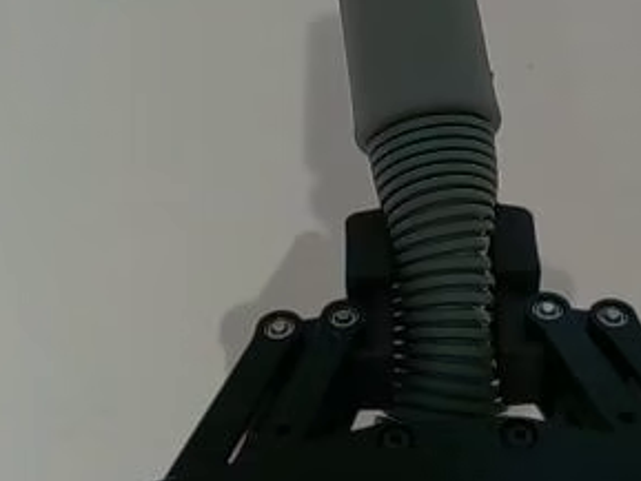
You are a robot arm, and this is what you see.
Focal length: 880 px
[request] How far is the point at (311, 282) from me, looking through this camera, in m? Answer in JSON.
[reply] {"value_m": 0.247}
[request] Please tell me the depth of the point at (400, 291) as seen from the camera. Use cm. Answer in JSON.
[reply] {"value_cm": 16.2}
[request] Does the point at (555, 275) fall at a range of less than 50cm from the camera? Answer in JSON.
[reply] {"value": true}
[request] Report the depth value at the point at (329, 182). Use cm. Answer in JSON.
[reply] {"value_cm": 25.7}
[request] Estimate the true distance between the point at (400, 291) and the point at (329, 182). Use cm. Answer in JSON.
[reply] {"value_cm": 9.9}
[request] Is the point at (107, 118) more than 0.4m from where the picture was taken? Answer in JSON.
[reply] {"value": false}
